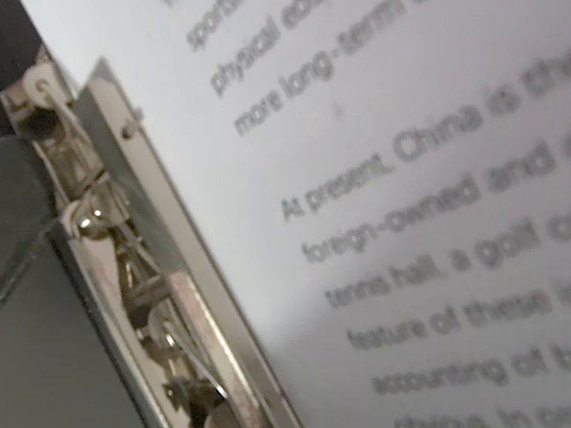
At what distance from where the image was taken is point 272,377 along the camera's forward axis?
0.294 ft

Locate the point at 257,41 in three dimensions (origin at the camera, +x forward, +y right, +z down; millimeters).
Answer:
(66, -4, -20)

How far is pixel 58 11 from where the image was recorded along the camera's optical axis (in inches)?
3.38

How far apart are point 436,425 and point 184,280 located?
4.6 centimetres

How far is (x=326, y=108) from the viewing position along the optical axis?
0.213ft

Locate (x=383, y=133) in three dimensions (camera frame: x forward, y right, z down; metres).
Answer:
(0.063, 0.011, -0.009)

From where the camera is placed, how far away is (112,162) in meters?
0.092

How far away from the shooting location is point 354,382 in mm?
80

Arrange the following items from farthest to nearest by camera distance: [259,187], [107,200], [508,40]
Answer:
[107,200] > [259,187] > [508,40]

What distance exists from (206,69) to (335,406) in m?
0.052

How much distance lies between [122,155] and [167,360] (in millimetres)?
40

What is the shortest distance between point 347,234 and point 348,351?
0.060ft

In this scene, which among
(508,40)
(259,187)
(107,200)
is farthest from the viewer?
(107,200)

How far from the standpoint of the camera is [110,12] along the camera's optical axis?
79 millimetres

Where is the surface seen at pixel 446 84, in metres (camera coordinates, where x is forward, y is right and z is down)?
(0.058, 0.016, -0.013)

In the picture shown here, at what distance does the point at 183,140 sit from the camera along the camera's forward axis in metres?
0.081

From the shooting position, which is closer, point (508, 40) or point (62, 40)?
point (508, 40)

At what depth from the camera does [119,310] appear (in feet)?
0.331

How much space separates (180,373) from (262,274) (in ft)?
0.112

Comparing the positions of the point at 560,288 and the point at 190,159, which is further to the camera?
the point at 190,159

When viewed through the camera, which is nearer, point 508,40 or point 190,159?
point 508,40

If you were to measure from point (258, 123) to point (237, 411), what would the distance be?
5.4 cm

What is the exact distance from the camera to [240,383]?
0.095m
